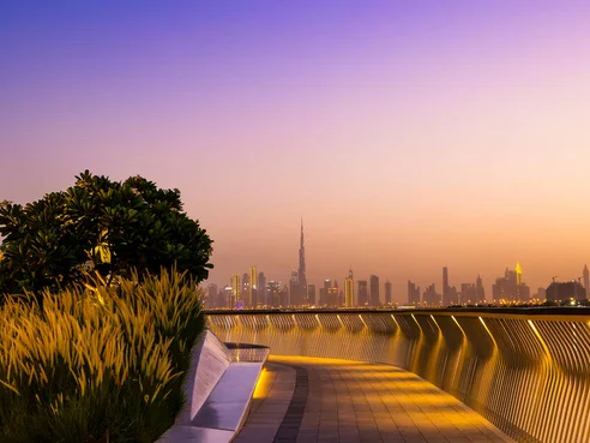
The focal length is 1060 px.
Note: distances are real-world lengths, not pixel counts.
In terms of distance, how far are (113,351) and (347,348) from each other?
112 feet

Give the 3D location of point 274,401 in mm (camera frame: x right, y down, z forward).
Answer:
(-450, 3859, 22729)

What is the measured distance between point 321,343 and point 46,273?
22856mm

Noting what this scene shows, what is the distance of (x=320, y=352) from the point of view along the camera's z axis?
158ft

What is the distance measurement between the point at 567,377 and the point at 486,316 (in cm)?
451

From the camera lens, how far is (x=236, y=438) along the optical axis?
16.0 meters

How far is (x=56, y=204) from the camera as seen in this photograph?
29.0 metres

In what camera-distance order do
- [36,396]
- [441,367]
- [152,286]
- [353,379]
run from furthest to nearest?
1. [353,379]
2. [441,367]
3. [152,286]
4. [36,396]

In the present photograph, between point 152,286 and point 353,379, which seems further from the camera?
point 353,379

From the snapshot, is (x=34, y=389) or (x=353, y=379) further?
(x=353, y=379)

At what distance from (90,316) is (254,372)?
25.0 feet

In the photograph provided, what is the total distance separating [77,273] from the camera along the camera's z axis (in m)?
29.3

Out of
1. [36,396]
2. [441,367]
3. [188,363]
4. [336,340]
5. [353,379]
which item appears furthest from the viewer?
[336,340]

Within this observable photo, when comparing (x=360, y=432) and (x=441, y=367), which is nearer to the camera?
(x=360, y=432)

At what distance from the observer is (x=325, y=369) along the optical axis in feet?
120

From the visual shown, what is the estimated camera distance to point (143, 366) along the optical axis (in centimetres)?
1183

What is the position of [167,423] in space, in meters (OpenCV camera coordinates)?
(-1.56, 2.46, 12.95)

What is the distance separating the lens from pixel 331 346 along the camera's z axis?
47.0 meters

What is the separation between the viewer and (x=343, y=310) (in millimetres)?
46191

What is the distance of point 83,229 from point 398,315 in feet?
38.0

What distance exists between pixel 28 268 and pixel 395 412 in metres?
11.1

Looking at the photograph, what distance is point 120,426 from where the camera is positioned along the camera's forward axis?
36.2 feet

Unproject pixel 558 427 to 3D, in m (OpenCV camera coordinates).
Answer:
(3.22, 2.53, 12.92)
